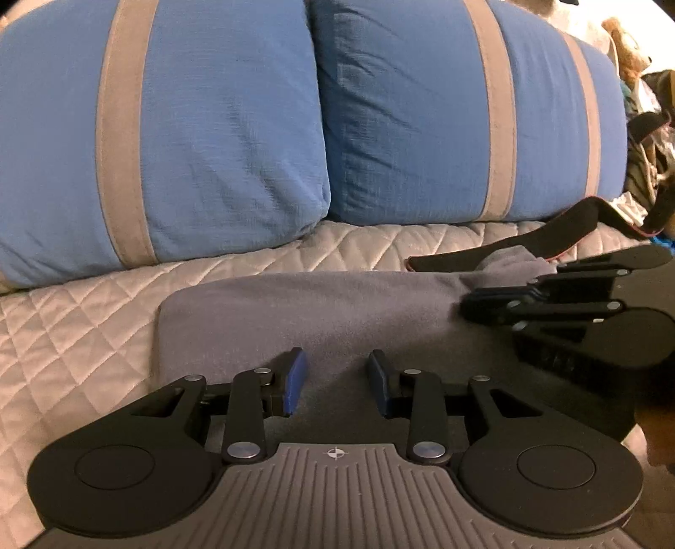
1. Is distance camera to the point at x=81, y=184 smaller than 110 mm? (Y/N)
N
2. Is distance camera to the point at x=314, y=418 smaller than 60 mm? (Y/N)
N
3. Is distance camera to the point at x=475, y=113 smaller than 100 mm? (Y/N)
N
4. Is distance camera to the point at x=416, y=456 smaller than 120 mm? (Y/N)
Y
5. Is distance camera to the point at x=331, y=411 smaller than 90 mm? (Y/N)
N
